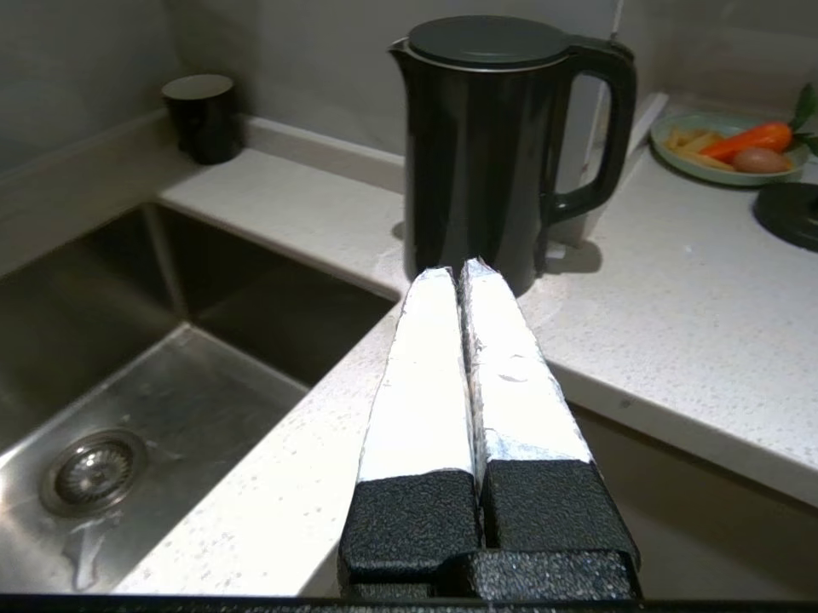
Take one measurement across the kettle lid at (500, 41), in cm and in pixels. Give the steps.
Physical size ≈ 12.4 cm
Edge pixels: (408, 41), (567, 41)
Apparent size = 567 - 408 = 159 px
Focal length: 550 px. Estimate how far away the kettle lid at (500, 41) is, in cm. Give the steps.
Depth = focal length * physical size / apparent size = 550 * 12.4 / 159 = 42.9 cm
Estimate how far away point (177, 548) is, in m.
0.35
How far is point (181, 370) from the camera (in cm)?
76.4
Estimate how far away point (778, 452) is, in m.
0.41
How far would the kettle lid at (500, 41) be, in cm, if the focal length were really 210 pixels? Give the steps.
Depth = focal length * physical size / apparent size = 210 * 12.4 / 159 = 16.4 cm
